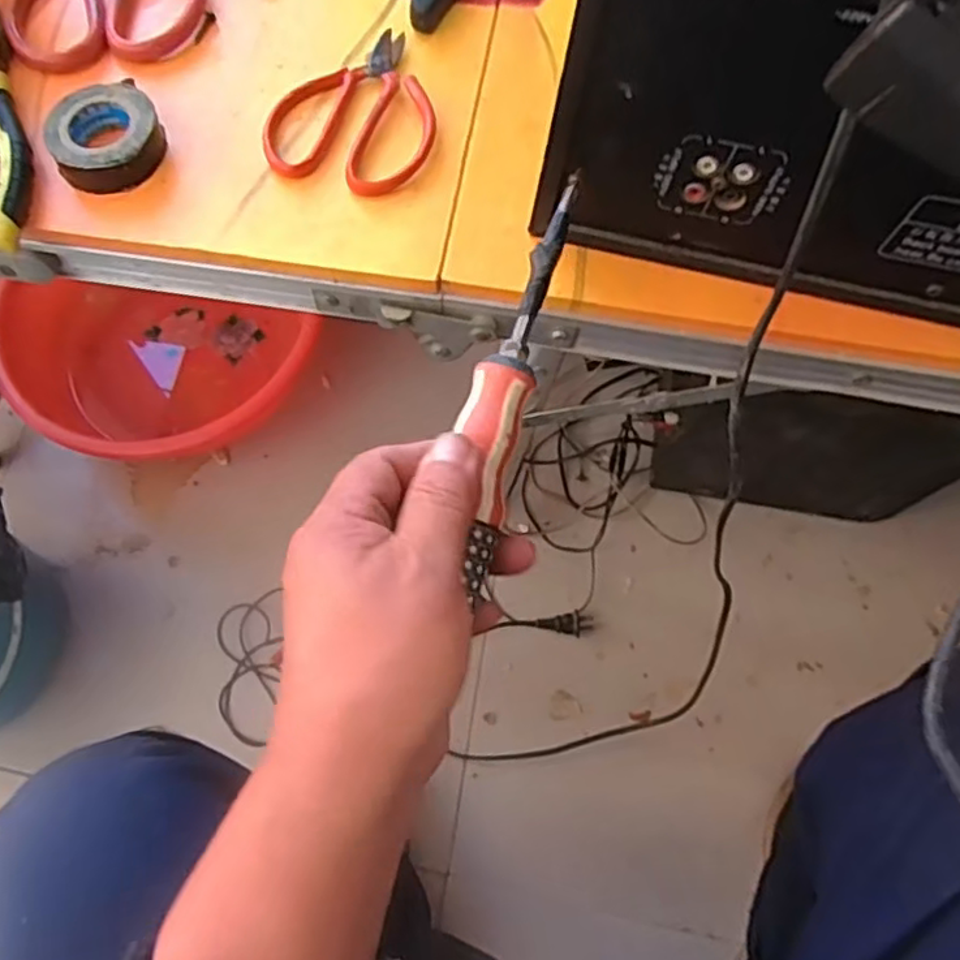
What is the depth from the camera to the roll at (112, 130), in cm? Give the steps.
Edge pixels: (43, 137), (166, 137)
Real size parallel to the image plane ≈ 6.1 cm
Apparent size = 166 − 43 = 123 px
Focal length ≈ 760 px
Distance = focal length × real size / apparent size = 760 × 6.1 / 123 = 37.7 cm
